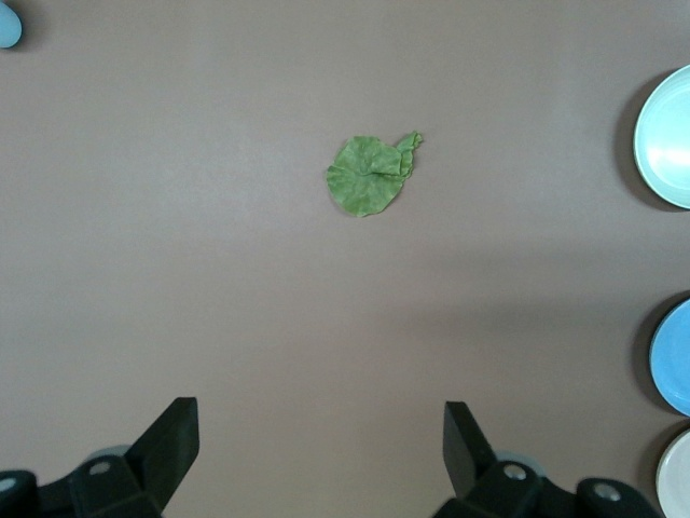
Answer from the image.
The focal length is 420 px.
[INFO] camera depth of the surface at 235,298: 63.2 centimetres
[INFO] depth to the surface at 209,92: 60.0 centimetres
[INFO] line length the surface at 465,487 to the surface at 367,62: 58.2 centimetres
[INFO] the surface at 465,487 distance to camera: 12.4 centimetres
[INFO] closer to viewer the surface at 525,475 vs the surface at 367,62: the surface at 525,475
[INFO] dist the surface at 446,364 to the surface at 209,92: 53.1 centimetres
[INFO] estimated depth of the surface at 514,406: 63.5 centimetres
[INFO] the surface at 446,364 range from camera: 63.1 centimetres
